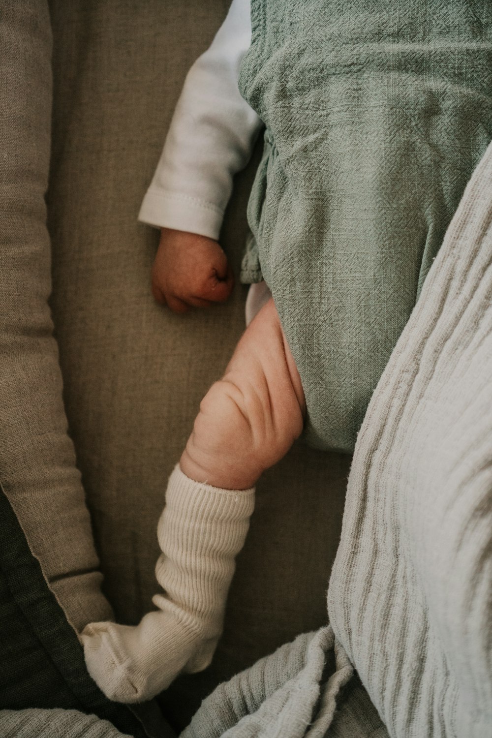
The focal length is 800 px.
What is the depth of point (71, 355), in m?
0.441
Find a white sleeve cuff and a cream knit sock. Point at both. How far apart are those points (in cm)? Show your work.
White sleeve cuff: at (181, 212), depth ≈ 41.4 cm
Cream knit sock: at (184, 597), depth ≈ 38.1 cm
Difference in the image plane ≈ 19.1 cm
Depth difference = 41.4 - 38.1 = 3.3 cm
Total distance = √(difference in the image plane² + depth difference²) = √(19.1² + 3.3²) = 19.4 cm
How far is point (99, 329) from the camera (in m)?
0.441
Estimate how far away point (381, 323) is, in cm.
35.6
